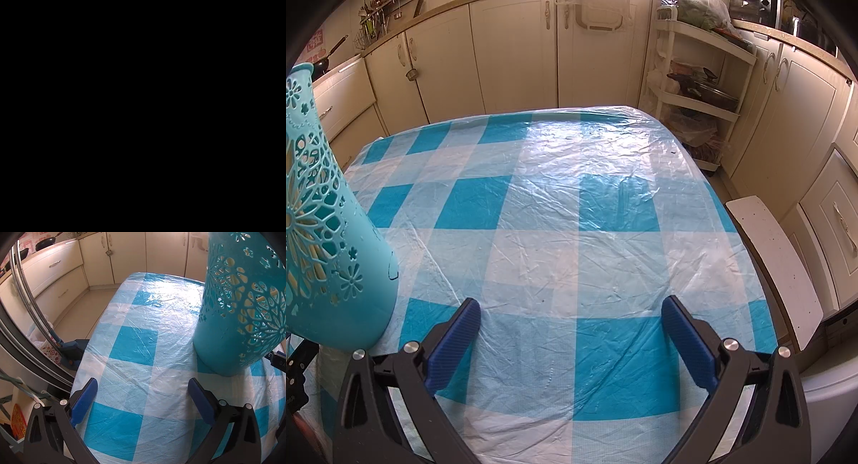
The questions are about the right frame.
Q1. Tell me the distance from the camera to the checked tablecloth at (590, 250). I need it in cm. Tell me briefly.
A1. 13.2 cm from the camera.

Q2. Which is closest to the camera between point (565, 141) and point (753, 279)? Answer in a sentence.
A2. Point (753, 279) is closest.

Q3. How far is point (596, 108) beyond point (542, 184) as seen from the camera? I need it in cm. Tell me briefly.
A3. By about 6.5 cm.

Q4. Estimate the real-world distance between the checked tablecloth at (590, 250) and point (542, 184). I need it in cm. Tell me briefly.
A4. Somewhere around 6.7 cm.

